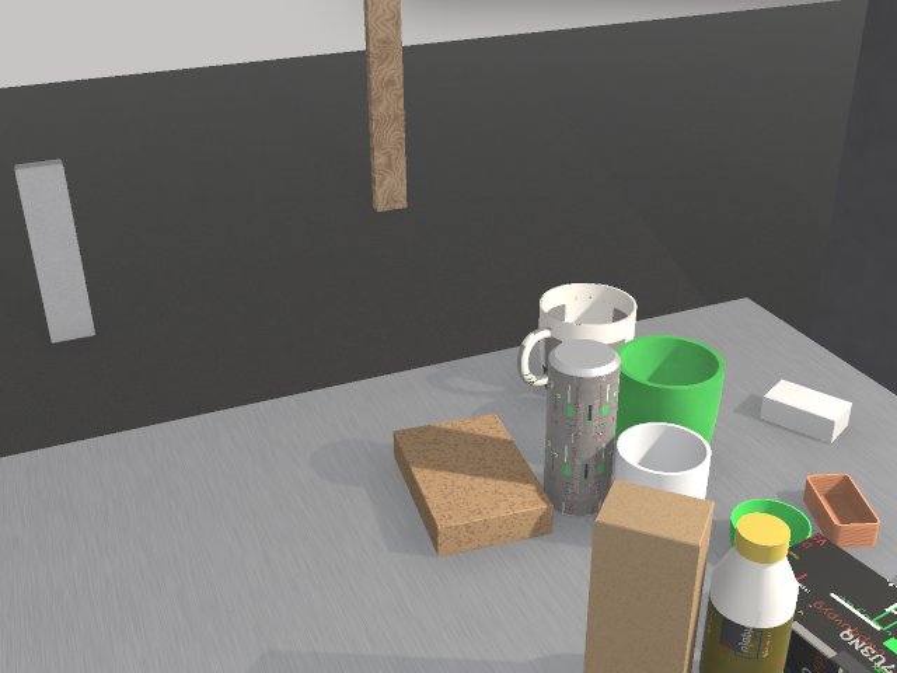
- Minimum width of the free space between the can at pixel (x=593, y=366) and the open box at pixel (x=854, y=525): 15.4 cm
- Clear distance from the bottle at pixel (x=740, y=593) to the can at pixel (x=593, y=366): 16.3 cm
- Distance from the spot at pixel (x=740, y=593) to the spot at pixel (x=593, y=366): 21.0 cm
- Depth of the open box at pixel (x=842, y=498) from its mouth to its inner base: 2.0 cm
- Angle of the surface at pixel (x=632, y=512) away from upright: 90°
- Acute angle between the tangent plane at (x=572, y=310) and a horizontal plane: 88°
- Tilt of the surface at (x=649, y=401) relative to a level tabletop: 89°
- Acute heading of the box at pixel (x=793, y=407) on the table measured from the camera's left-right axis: 40°
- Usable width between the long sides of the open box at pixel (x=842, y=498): 3.1 cm
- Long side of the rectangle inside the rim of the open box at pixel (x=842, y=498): 6.1 cm
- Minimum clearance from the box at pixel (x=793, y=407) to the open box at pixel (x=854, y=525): 7.3 cm
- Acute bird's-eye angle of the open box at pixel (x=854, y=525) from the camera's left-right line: 86°
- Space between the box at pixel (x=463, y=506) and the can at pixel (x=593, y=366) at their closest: 0.7 cm
